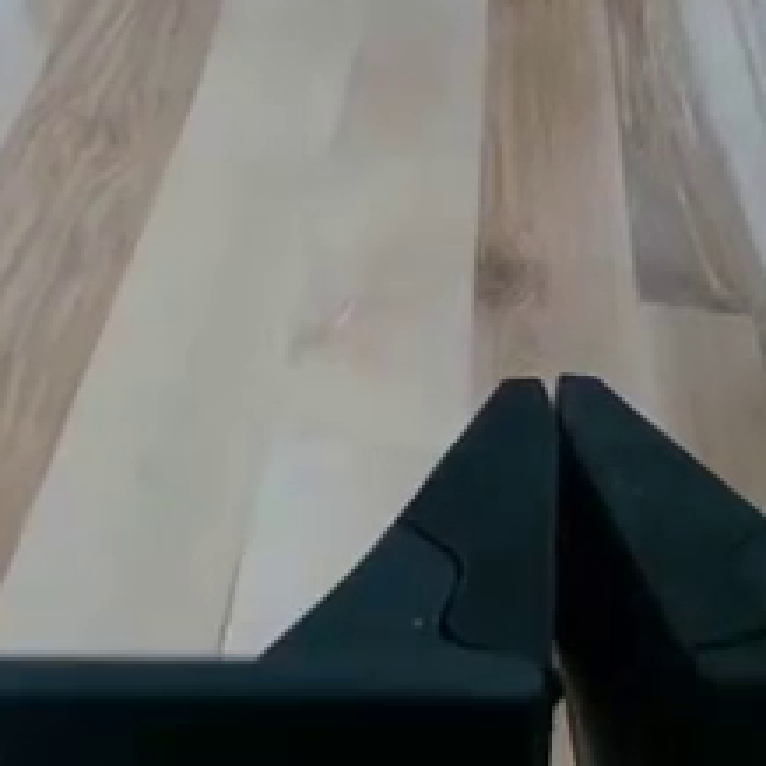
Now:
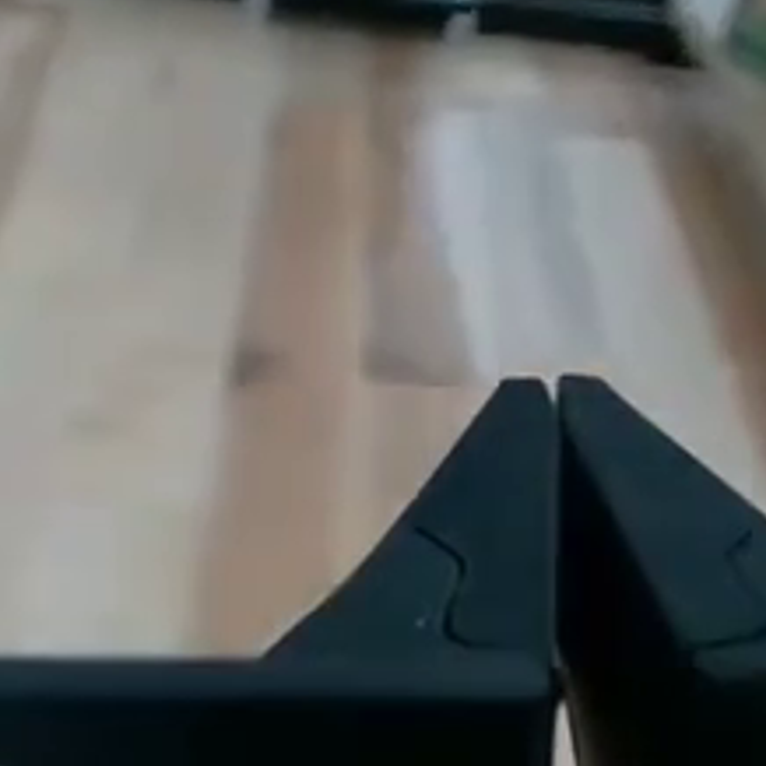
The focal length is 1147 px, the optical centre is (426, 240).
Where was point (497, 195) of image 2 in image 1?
[765, 78]
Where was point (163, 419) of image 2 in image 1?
[401, 341]
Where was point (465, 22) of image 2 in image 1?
out of view
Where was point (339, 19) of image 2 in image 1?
out of view
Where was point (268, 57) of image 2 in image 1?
out of view
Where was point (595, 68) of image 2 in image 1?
out of view
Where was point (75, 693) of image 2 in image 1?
on the gripper
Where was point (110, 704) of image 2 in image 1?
on the gripper
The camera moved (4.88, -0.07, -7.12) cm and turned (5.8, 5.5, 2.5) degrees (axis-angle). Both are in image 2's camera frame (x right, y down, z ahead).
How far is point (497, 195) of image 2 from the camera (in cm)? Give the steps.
Match in image 1: (765, 78)
Lens distortion: small
Without the rotation = (765, 78) rotated by (-5.8, -5.5, -2.5) degrees = (641, 186)
Disparity in x = 641 − 497 = 144 px
Pixels from centre = 641 − 426 = 215 px
Depth = (focal length × move right − pixels from centre × move ahead) ÷ disparity = (1147 × 4.88 − 215 × (-7.12)) ÷ 144 = (5597.36 − (-1530.8)) ÷ 144 = 7128.16 ÷ 144 = 49.5 cm
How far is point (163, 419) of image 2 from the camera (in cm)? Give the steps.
Match in image 1: (401, 341)
Lens distortion: small
Without the rotation = (401, 341) rotated by (-5.8, -5.5, -2.5) degrees = (296, 464)
Disparity in x = 296 − 163 = 133 px
Pixels from centre = 296 − 426 = -130 px
Depth = (focal length × move right − pixels from centre × move ahead) ÷ disparity = (1147 × 4.88 − (-130) × (-7.12)) ÷ 133 = (5597.36 − 925.6) ÷ 133 = 4671.76 ÷ 133 = 35.1 cm
